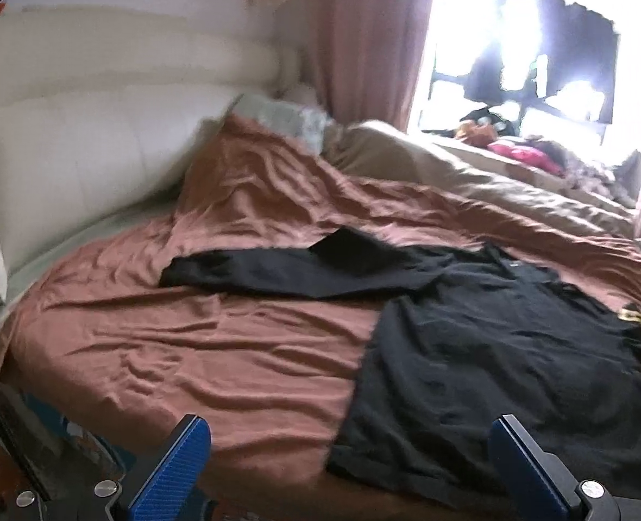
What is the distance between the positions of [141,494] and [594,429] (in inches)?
18.99

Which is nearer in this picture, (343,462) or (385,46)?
(343,462)

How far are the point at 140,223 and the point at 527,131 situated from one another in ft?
7.539

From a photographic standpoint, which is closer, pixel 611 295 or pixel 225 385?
pixel 225 385

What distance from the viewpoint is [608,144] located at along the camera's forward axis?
5.187ft

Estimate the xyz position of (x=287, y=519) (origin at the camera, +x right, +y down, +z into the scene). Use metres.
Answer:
(-0.037, 0.239, 0.242)

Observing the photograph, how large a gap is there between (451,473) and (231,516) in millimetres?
263

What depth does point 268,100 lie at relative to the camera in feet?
4.086

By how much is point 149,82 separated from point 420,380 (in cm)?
107.3

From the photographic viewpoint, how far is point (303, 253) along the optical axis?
680 millimetres

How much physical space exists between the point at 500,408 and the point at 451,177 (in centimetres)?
107.1

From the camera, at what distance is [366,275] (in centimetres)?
59.8

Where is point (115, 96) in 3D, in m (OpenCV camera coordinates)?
(-0.551, -0.467, 0.701)

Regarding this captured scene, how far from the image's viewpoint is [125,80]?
739 mm

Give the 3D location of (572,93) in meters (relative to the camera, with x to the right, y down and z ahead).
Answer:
(1.652, -1.252, 1.590)

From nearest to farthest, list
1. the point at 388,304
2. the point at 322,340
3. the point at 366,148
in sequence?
1. the point at 322,340
2. the point at 388,304
3. the point at 366,148

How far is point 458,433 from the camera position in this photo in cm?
28.4

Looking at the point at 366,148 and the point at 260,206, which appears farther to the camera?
the point at 366,148

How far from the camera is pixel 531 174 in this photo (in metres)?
1.539

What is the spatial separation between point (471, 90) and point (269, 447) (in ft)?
7.588

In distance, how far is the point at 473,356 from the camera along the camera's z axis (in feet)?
1.325

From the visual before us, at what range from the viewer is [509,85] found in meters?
1.816

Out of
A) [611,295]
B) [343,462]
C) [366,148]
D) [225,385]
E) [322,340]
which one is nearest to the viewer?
[343,462]
